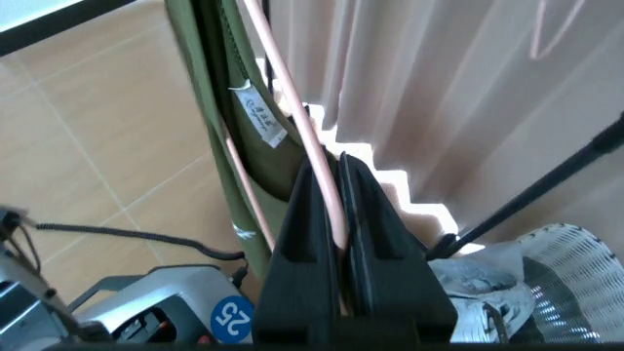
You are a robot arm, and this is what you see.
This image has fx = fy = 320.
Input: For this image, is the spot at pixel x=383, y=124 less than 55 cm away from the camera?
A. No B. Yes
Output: A.
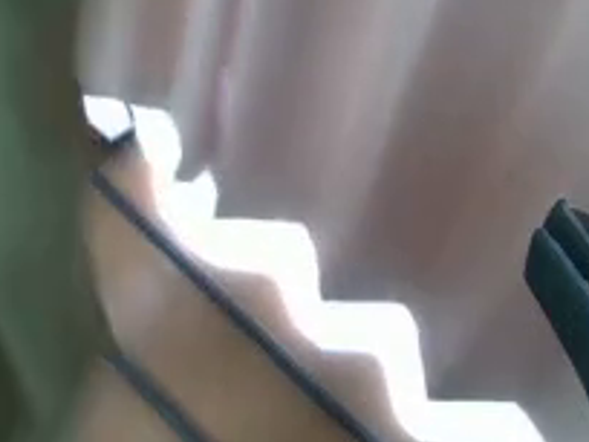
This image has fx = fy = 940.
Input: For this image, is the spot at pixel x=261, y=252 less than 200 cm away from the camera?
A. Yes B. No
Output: A.
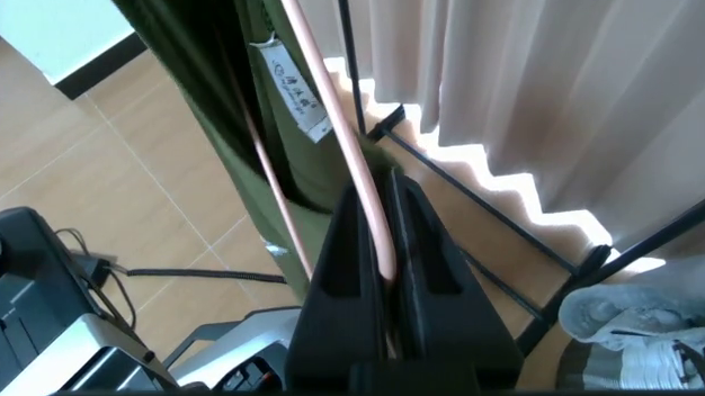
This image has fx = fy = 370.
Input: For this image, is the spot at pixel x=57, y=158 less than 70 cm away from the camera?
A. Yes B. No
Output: B.
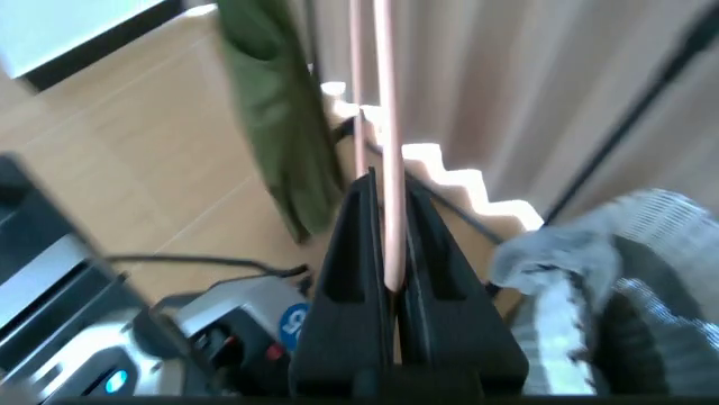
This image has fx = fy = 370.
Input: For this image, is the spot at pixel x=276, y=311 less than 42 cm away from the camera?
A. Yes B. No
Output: B.
